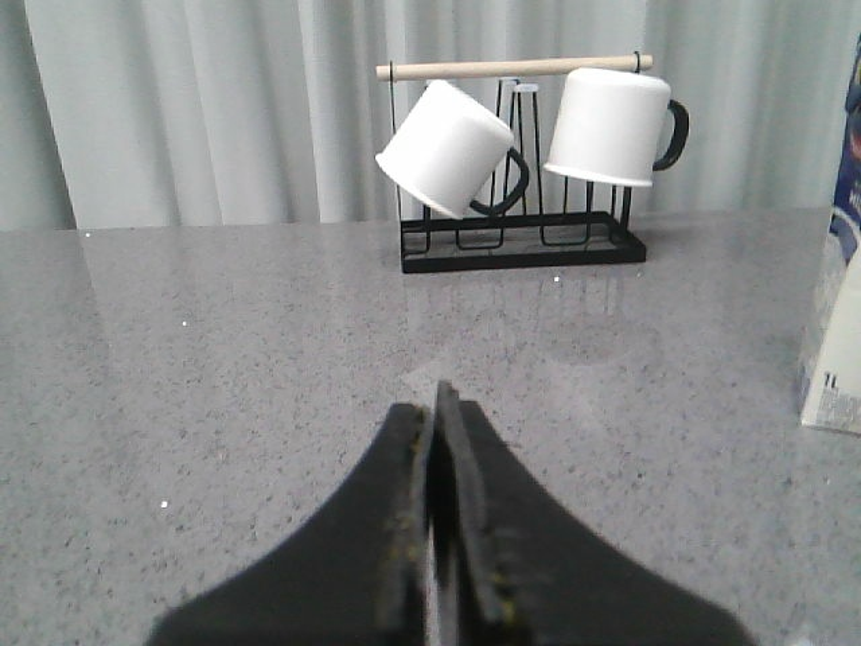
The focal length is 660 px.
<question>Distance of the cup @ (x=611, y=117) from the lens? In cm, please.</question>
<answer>53.3</answer>
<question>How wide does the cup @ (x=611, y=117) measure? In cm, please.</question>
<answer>8.6</answer>
